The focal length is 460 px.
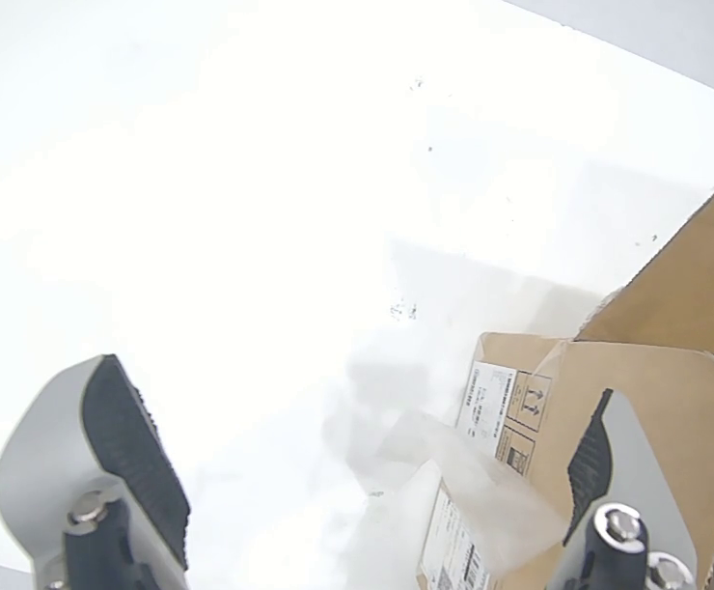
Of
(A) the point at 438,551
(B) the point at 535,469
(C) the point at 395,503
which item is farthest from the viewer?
(C) the point at 395,503

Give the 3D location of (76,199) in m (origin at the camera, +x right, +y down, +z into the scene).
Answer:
(-0.229, -0.078, 0.390)

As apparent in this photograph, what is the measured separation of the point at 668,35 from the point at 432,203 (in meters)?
1.10

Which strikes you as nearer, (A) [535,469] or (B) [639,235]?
(A) [535,469]

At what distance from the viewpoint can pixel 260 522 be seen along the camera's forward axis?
38.7cm

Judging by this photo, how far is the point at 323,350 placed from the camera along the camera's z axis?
1.310ft

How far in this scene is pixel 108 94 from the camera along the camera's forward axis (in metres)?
0.40

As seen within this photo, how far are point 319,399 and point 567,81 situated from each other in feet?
1.17

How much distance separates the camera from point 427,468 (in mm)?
403

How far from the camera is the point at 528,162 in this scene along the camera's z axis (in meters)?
0.42

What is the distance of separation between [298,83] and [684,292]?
0.33m

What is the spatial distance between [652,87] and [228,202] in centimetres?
39.5

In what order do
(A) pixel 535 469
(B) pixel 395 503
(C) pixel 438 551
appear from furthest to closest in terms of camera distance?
(B) pixel 395 503 > (C) pixel 438 551 > (A) pixel 535 469

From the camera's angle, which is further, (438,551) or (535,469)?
(438,551)

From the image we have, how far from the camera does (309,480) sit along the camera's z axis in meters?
0.39

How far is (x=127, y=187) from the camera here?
1.292ft

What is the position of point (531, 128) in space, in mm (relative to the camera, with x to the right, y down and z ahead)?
(153, -145, 425)

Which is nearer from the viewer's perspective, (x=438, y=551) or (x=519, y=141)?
(x=438, y=551)

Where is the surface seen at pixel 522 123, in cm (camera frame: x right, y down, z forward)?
(14.5, -14.9, 42.5)

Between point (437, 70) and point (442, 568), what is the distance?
40.9 cm

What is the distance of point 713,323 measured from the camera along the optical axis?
0.23m

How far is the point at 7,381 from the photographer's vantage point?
37.7 centimetres

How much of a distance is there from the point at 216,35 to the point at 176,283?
0.20 metres
